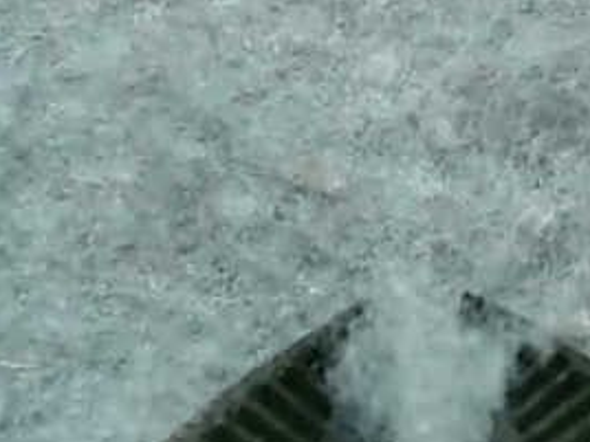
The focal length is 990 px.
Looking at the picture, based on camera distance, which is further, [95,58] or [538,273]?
[95,58]

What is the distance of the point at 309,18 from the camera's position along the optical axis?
0.181 meters

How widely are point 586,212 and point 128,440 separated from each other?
0.272 feet

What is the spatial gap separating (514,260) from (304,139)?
0.042 metres

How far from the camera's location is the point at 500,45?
172mm

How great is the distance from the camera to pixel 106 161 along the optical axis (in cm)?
18.1

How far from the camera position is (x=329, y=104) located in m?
0.176

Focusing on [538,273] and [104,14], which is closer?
[538,273]

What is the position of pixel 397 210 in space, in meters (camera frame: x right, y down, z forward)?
(0.017, -0.002, 0.168)

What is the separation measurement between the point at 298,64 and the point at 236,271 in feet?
0.127

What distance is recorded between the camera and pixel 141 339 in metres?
0.171

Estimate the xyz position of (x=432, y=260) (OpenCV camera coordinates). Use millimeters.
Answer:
(23, 7, 164)

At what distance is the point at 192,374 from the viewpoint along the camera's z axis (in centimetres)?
16.8

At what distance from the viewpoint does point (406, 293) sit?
0.164 m

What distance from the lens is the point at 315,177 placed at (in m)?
0.173

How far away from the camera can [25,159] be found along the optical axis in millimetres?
185

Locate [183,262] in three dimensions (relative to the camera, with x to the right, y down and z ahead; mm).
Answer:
(-18, 7, 174)

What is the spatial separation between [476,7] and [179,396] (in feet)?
0.276

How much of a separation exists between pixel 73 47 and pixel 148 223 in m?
0.038
